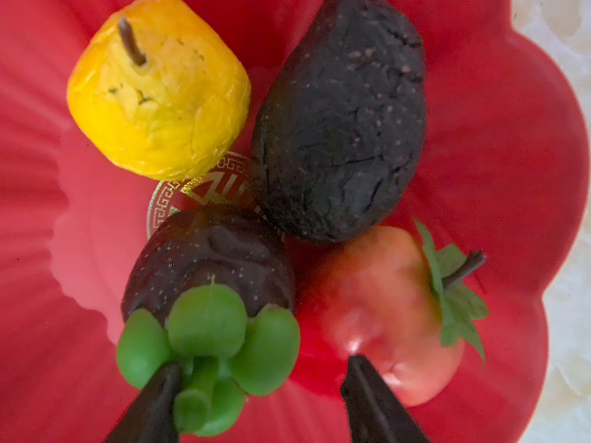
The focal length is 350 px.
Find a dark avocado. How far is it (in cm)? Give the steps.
Location: (340, 121)
Opposite edges: (274, 81), (417, 163)
Apparent size = sqrt((417 - 274)**2 + (163 - 81)**2) = 165 px
Real size ~ 4.9 cm
Distance from the camera = focal length * real size / apparent size = 350 * 4.9 / 165 = 10.4 cm
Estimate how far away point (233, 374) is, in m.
0.093
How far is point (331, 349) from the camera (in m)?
0.116
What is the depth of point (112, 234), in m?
0.141
